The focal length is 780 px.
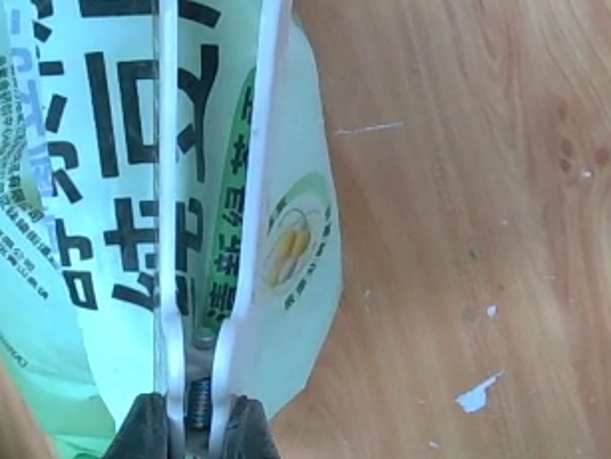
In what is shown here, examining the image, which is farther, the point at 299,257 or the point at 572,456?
the point at 572,456

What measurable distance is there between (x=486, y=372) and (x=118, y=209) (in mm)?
146

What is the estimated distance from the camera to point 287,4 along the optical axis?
0.441 feet

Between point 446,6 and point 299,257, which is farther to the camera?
point 446,6

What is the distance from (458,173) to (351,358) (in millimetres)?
69

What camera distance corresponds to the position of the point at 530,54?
0.257 meters

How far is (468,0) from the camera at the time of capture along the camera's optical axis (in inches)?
10.19

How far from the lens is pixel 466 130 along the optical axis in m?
0.257

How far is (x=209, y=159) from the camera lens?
0.466ft

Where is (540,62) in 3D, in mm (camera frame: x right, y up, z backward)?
(73, 51, -256)

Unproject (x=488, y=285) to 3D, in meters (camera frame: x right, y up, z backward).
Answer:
(0.058, -0.018, -0.255)

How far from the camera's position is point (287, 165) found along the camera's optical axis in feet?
0.509

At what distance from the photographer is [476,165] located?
257 mm

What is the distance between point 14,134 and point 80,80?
37 millimetres

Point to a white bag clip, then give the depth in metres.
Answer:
(269, 144), 0.136 metres

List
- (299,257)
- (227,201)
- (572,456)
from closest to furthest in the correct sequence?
1. (227,201)
2. (299,257)
3. (572,456)

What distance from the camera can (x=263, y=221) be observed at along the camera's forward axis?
0.461 ft

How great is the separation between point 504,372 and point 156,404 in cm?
15.1
